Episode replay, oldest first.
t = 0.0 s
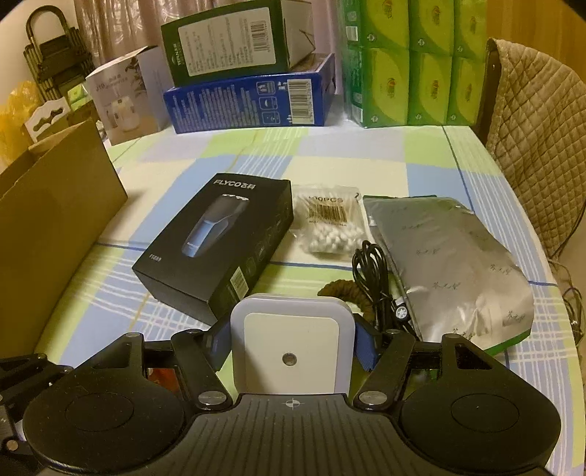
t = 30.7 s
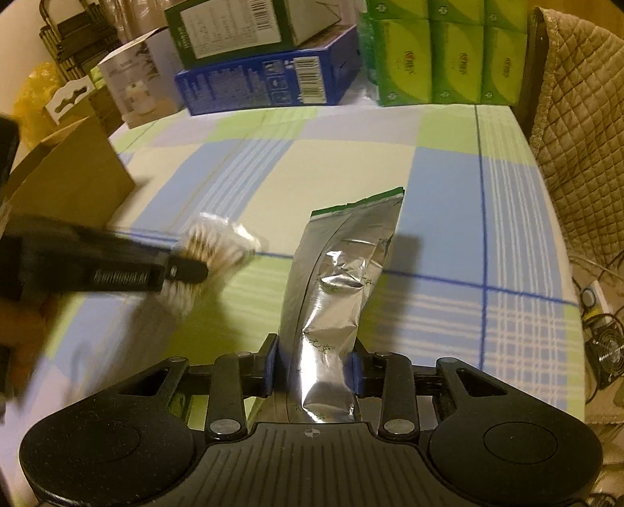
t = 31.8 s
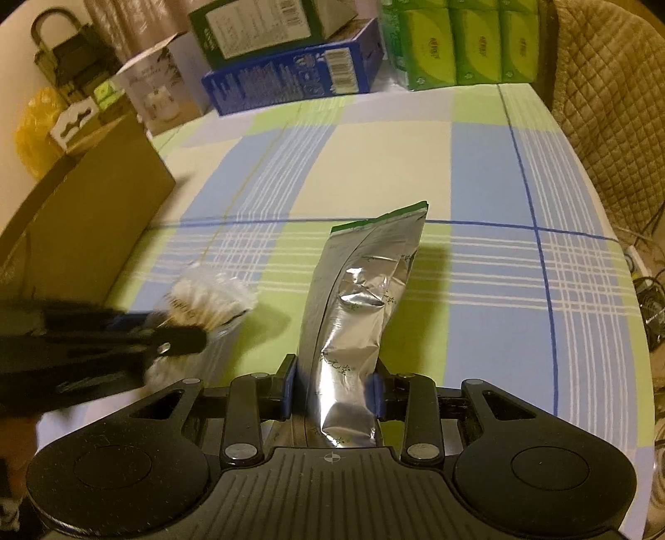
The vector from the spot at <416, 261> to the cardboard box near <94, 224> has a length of 33.1 centimeters.
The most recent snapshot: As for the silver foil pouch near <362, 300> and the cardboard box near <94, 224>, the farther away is the cardboard box.
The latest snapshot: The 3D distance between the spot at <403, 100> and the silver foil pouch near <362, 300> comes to 37.1 centimeters.
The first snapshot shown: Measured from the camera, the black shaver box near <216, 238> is 19.3 centimeters away.
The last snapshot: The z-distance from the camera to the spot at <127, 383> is 11.4 centimeters.
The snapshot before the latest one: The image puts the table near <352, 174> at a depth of 29.1 centimeters.
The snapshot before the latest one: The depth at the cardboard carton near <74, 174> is 26.2 centimeters.
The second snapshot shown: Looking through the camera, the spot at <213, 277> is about 22.8 centimeters away.
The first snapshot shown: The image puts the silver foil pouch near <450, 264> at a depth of 14.5 centimeters.
